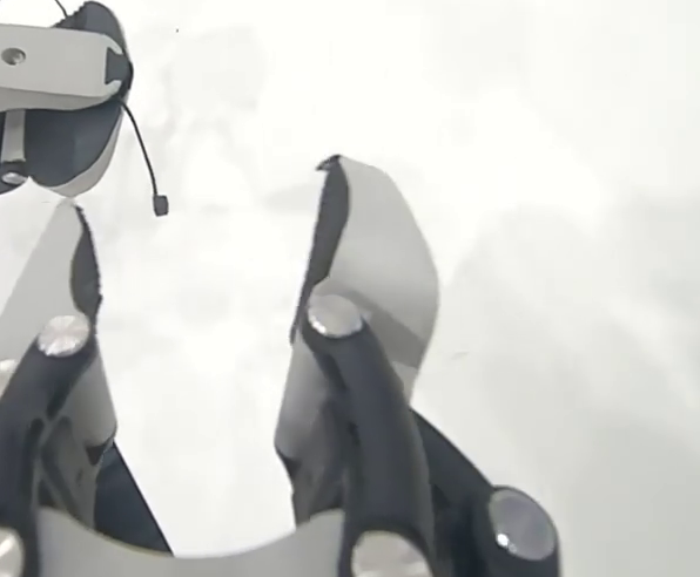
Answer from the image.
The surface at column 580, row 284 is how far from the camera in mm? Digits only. 210
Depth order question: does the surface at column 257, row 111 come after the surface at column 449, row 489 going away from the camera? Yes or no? yes
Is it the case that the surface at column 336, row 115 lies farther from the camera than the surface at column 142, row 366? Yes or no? no
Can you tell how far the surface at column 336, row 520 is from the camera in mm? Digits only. 70
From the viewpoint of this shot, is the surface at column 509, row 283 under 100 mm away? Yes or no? no
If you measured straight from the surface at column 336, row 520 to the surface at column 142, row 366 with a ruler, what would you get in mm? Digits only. 252
